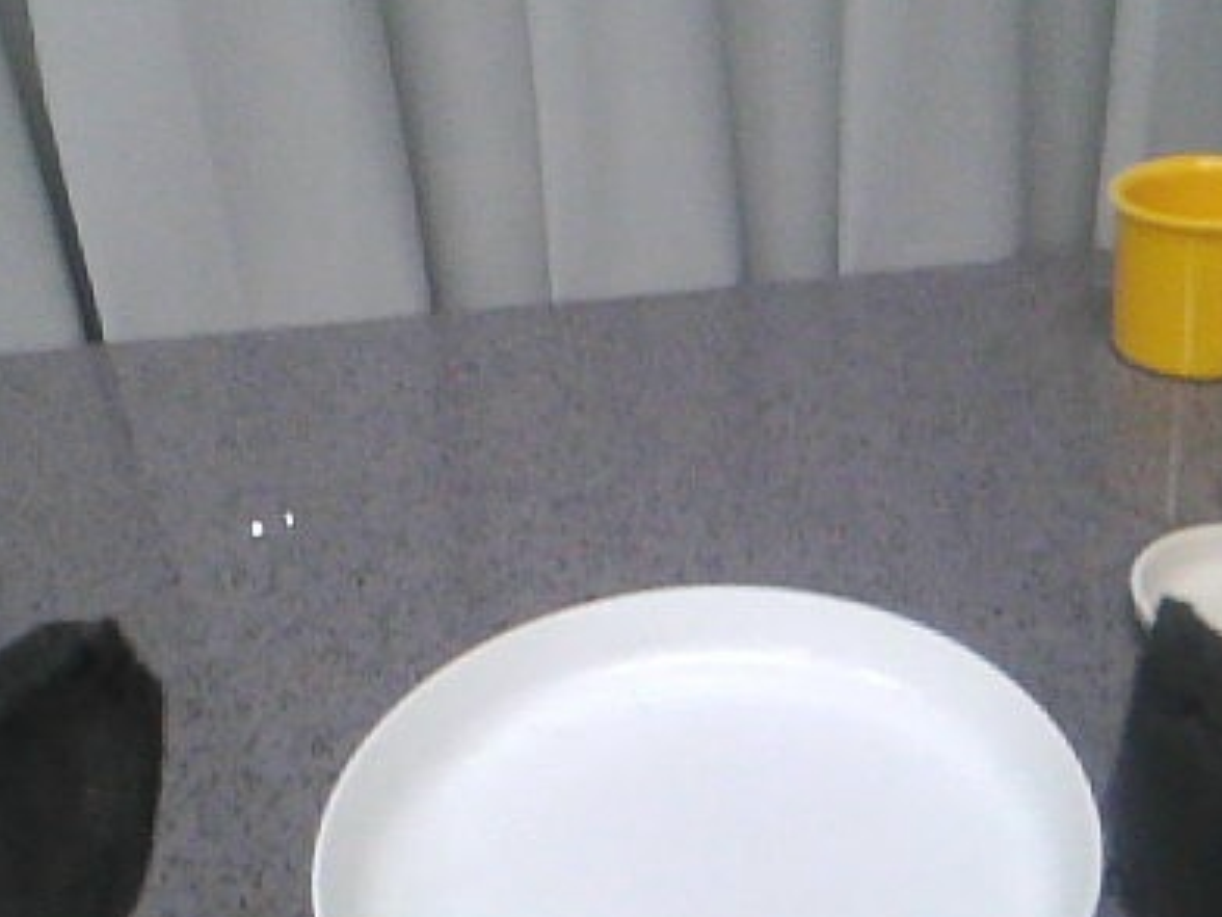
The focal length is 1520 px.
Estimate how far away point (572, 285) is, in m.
0.714
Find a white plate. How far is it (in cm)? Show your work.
Position in the image: (702, 878)
Edges: (313, 879), (1098, 879)
Size in pixels = 1098 - 313 = 785 px
Physical size: about 18.2 cm
Depth = focal length * physical size / size in pixels = 1520 * 18.2 / 785 = 35.2 cm
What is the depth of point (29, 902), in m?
0.091
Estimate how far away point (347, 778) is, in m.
0.395
